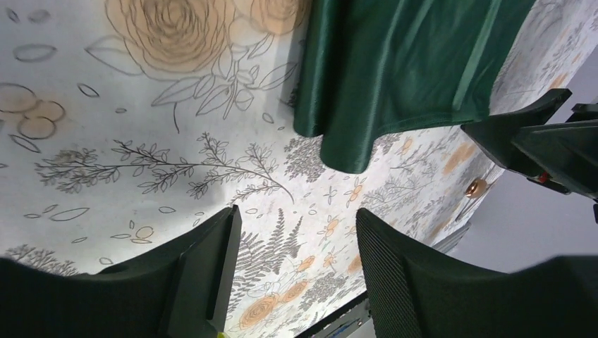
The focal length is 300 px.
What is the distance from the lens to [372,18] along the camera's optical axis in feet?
0.394

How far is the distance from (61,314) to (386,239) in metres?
0.083

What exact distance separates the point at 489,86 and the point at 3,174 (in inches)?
13.38

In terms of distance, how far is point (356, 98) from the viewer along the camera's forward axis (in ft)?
0.425

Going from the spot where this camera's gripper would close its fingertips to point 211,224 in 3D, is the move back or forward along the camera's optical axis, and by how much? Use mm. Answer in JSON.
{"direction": "back", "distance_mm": 35}

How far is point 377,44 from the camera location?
121 mm

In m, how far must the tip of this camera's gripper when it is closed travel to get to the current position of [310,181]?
0.052

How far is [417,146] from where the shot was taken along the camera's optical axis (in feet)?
0.910

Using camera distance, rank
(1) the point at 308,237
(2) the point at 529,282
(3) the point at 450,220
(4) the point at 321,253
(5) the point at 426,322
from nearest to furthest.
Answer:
(2) the point at 529,282
(5) the point at 426,322
(1) the point at 308,237
(4) the point at 321,253
(3) the point at 450,220

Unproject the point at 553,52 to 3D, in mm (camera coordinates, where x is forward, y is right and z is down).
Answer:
(388, 328, -155)

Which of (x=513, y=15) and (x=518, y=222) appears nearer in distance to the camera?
(x=513, y=15)

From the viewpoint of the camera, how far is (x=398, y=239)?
0.099 metres

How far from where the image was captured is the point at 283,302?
28.5cm

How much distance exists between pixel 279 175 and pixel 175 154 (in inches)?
2.55

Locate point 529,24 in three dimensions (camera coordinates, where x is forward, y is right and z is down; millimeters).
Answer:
(285, 218, -141)

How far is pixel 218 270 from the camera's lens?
0.360 feet

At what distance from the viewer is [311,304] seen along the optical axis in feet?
1.120

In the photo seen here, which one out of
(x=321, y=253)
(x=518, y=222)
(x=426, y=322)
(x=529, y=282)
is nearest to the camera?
(x=529, y=282)

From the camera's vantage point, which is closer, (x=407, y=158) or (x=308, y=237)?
(x=308, y=237)

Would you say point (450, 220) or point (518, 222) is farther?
point (518, 222)

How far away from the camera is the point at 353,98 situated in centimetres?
13.0

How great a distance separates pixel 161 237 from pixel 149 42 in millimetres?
89

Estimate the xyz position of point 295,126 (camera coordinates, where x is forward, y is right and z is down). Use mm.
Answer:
(151, -2, -23)

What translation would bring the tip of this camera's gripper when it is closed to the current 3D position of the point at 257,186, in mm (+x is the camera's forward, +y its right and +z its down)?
(19, -21, -11)

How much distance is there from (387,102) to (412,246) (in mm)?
119

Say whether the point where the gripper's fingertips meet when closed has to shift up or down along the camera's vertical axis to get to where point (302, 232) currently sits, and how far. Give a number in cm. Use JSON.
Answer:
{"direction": "down", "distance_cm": 2.7}

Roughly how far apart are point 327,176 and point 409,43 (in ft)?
0.314
